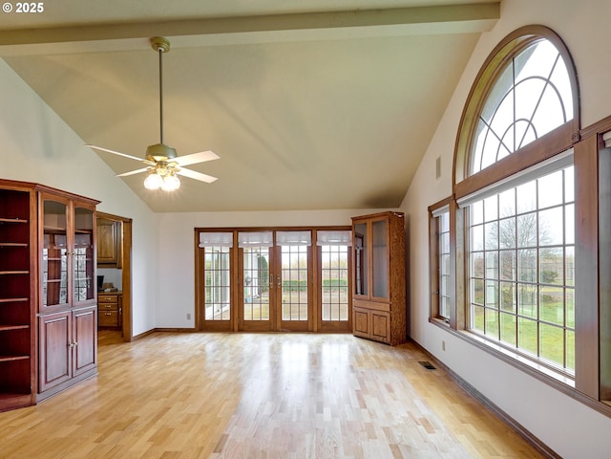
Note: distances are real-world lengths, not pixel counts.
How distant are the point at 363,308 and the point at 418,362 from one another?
5.24 feet

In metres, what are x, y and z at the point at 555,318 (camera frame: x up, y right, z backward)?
(-0.66, 1.84, -2.69)

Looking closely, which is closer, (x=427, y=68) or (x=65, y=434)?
(x=65, y=434)

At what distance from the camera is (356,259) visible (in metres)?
6.63

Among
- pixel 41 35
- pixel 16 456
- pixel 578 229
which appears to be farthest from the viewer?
pixel 41 35

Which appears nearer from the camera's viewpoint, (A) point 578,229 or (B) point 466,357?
(A) point 578,229

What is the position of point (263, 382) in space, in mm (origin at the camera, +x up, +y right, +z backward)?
(-1742, -486, -4160)

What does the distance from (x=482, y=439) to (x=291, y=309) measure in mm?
4460

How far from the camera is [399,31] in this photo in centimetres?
320

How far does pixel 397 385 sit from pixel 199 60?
13.4 feet

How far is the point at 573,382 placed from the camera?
2346 mm

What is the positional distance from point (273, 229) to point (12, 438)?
186 inches

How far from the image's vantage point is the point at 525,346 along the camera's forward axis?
3064 millimetres

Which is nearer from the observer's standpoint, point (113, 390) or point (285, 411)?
point (285, 411)

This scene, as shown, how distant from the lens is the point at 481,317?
12.7ft

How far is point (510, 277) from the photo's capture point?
129 inches

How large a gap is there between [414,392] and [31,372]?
3.90 m

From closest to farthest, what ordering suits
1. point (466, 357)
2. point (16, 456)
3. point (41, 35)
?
point (16, 456) → point (41, 35) → point (466, 357)

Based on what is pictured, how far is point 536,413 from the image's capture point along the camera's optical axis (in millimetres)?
2660

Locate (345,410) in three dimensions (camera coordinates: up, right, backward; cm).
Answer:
(-167, 37, -336)

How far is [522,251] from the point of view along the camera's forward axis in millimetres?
3084

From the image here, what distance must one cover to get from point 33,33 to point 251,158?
2803 mm

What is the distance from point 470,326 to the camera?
4055mm
